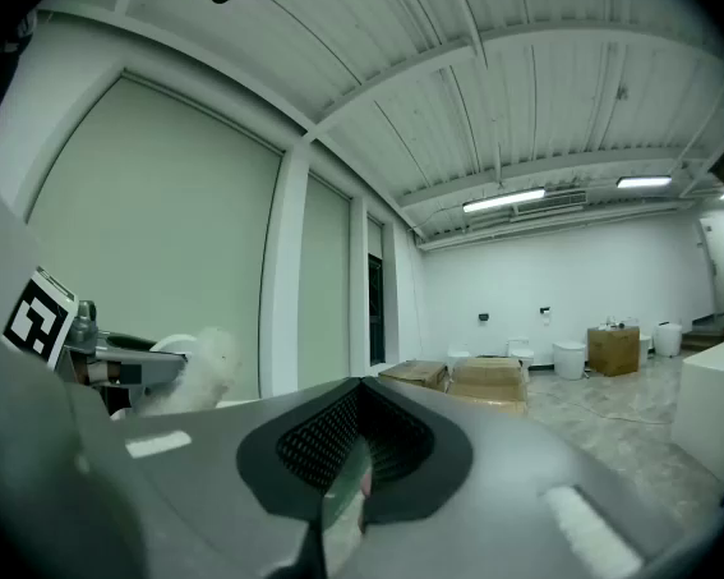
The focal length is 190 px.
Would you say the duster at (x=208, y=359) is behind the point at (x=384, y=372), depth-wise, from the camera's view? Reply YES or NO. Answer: NO
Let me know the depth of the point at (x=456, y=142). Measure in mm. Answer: roughly 1750 mm
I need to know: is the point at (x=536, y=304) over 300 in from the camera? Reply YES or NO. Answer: NO
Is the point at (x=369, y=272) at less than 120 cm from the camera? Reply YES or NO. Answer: NO
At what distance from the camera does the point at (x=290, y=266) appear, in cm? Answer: roughly 136.4 cm
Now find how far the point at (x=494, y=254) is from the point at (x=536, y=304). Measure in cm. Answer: roughly 116.7 cm
